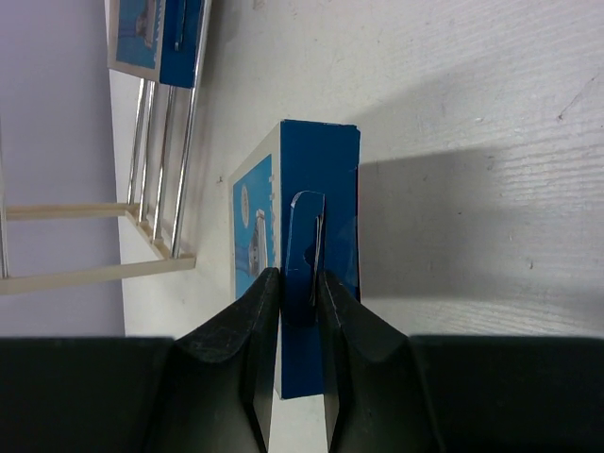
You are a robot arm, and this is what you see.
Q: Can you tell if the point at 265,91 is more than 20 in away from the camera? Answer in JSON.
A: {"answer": false}
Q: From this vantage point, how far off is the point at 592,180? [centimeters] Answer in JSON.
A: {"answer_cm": 15.6}
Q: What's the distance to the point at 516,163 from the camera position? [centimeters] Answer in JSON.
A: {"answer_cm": 17.7}
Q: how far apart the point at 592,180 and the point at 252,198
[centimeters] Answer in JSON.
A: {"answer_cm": 15.9}
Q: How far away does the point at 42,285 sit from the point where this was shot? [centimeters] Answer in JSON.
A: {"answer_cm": 35.4}
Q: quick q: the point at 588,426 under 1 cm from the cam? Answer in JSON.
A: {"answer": false}
